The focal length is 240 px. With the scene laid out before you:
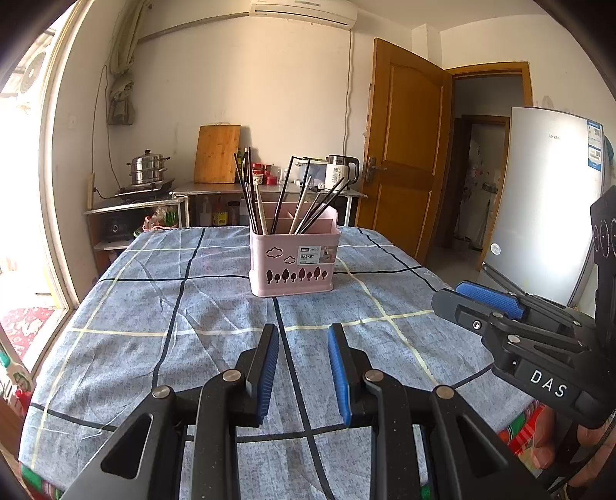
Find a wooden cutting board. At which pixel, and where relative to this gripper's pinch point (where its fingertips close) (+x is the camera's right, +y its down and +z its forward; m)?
[216,154], offset (-0.627, -0.852, 1.328)

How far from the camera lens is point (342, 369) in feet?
0.269

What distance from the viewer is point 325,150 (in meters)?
1.688

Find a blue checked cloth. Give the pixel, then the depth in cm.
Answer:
(185, 308), 33.6 cm

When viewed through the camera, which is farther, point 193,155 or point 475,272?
point 475,272

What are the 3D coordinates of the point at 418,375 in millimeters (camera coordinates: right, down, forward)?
(145, 136, 258)

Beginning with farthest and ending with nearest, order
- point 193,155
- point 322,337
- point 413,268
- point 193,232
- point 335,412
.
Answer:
point 193,155
point 193,232
point 413,268
point 322,337
point 335,412

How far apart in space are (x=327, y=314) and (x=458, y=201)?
341.4 cm

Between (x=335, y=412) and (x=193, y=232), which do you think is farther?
(x=193, y=232)

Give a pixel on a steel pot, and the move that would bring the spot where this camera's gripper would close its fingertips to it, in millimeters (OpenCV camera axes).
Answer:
(148, 169), offset (-977, -657, 1015)

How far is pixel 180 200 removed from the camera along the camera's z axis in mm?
1164

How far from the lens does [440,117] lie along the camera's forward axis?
4.516 ft

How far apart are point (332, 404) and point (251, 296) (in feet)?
0.745

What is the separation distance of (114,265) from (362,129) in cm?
192.5

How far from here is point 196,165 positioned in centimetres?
145.7

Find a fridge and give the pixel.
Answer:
(547,200)

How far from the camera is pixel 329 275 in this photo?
0.427 metres

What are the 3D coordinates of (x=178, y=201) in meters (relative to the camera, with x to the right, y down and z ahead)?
(-0.712, -0.382, 1.155)

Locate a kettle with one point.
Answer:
[341, 172]

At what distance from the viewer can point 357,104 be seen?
1.553 m

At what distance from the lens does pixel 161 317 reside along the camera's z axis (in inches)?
12.19

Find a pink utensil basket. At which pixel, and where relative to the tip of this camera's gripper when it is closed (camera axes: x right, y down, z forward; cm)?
(295,262), offset (-1.7, -4.7, 25.8)

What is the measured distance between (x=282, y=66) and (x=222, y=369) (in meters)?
1.954
